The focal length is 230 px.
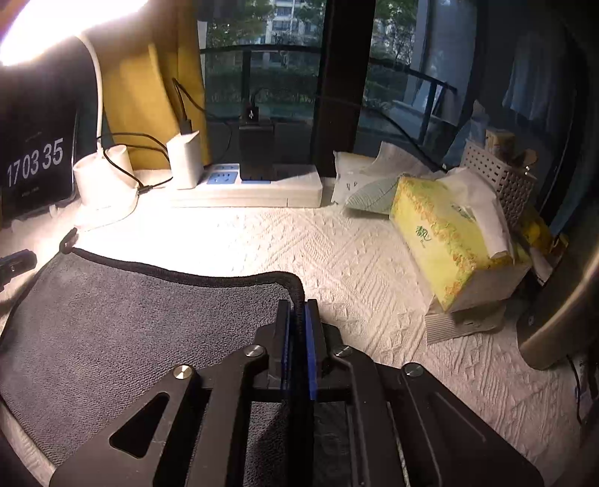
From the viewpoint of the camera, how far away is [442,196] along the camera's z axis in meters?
0.16

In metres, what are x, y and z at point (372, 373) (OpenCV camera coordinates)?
(0.026, 0.043, 0.067)

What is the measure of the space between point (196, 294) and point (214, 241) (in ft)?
0.23

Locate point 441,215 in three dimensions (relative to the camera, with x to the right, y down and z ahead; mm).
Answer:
(108, -22, 146)

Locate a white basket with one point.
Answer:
(498, 180)

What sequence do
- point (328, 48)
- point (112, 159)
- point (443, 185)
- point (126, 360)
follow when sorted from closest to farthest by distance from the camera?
point (126, 360) → point (443, 185) → point (112, 159) → point (328, 48)

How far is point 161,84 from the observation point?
0.621 feet

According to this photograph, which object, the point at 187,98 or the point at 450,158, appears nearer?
the point at 187,98

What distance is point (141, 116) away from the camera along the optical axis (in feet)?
0.72

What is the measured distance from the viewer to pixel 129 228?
0.701ft

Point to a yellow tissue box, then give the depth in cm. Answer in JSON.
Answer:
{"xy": [449, 240], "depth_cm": 13.1}

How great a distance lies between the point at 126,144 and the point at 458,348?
458mm

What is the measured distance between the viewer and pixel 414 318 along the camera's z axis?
15.9cm

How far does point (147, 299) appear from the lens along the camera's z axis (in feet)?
0.47

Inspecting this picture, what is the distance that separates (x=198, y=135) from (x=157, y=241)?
126 mm

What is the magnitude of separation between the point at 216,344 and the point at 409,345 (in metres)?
0.13

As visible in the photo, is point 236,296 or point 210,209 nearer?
point 236,296

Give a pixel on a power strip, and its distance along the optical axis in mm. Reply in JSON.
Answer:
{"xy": [247, 187], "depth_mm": 247}

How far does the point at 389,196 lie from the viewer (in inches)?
9.41

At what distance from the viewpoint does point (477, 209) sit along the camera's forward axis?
0.13 metres
